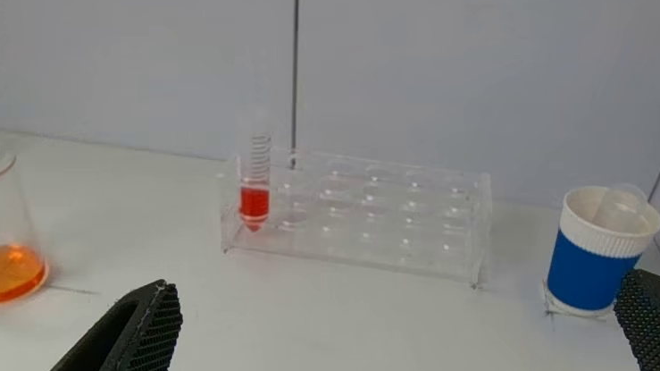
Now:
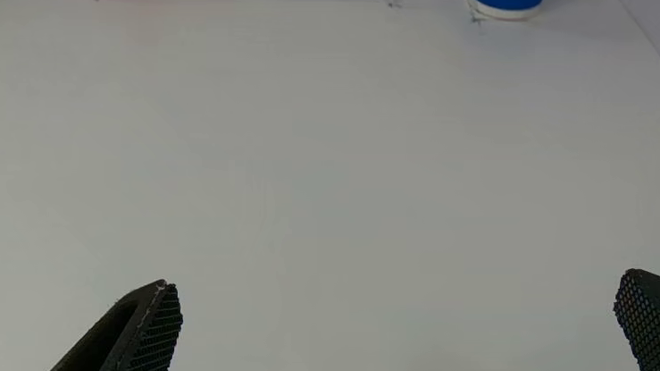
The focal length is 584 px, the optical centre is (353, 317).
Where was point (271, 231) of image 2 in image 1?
out of view
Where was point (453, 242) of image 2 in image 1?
out of view
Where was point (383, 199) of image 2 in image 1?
out of view
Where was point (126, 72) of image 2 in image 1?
[238, 333]
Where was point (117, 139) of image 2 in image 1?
out of view
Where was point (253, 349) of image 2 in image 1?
out of view
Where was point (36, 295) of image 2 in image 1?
out of view
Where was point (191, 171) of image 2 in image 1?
out of view
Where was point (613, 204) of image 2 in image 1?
out of view
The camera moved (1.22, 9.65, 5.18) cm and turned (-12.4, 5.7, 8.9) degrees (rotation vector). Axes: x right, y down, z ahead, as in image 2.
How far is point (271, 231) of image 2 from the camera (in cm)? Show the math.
In image 1: out of view, so can't triangulate
Depth by eye ≈ 29.9 cm
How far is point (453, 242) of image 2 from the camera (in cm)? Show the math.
In image 1: out of view, so can't triangulate
Depth by eye ≈ 30.1 cm
